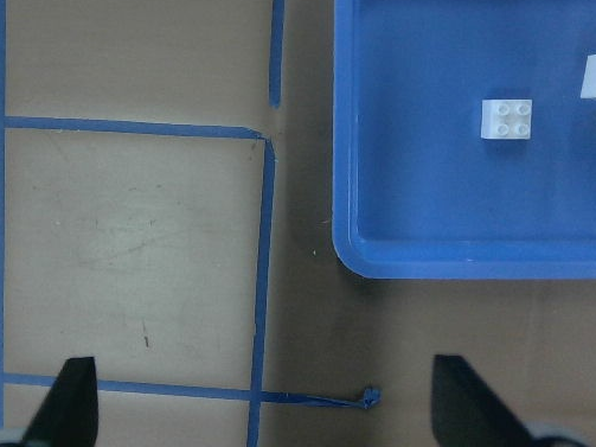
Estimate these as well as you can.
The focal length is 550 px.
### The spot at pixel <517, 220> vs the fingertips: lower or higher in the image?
higher

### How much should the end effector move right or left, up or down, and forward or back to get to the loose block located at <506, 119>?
right: 0.214 metres, up: 0.062 metres, forward: 0.295 metres

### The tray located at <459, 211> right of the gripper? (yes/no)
yes

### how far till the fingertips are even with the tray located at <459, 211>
0.317 metres

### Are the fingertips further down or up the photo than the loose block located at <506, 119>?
down

